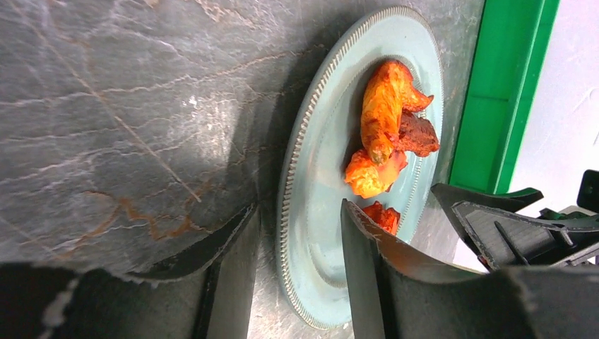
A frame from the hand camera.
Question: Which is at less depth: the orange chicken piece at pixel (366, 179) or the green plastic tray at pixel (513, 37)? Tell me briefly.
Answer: The orange chicken piece, by the look of it.

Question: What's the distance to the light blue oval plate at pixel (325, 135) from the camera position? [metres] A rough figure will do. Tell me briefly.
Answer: The depth is 0.17 m.

